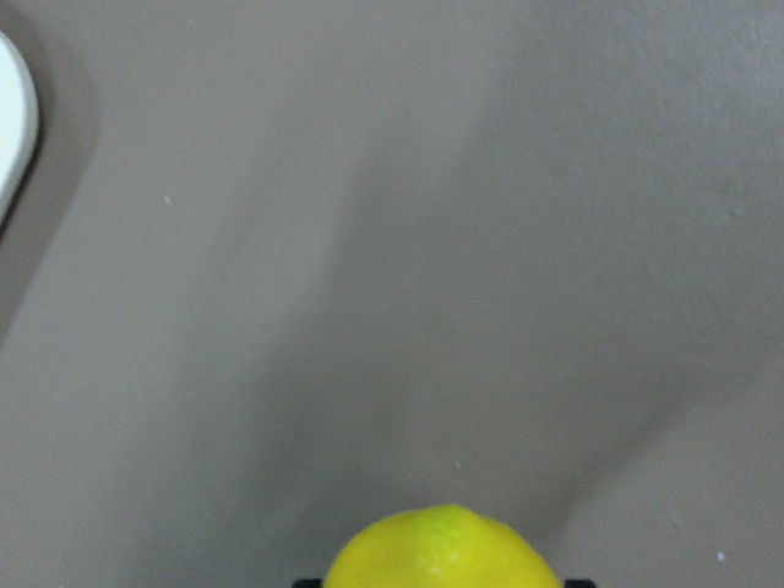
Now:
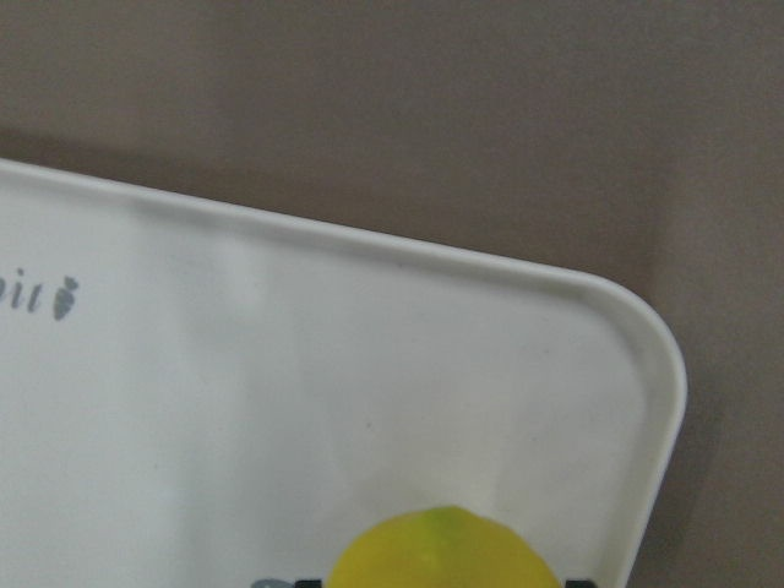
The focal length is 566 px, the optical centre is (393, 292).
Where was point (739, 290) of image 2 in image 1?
[98, 84]
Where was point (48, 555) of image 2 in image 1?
out of view
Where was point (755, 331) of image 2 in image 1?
[101, 119]
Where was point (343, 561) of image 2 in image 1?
moved
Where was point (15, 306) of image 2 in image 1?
out of view
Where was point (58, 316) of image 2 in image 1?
out of view
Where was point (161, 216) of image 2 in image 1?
out of view
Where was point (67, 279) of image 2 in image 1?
out of view
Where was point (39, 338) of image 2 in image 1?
out of view
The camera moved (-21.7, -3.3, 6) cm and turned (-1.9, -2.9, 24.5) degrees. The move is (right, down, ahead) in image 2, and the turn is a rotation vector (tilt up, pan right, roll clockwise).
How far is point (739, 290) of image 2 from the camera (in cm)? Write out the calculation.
Match in image 1: (98, 84)
Lens distortion: small
Corrected for the turn = (98, 84) rotated by (1.9, 2.9, -24.5) degrees = (69, 202)
Disparity in x = 69 − 739 = -670 px
Pixels from centre = 69 − 393 = -324 px
Depth = (focal length × move right − pixels from centre × move ahead) / disparity = (566 × (-21.7) − (-324) × 6) / (-670) = (-12282.2 − (-1944)) / (-670) = -10338.2 / (-670) = 15.4 cm
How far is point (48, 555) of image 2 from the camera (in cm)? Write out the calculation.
Match in image 1: out of view, so can't triangulate
Depth ≈ 22.3 cm
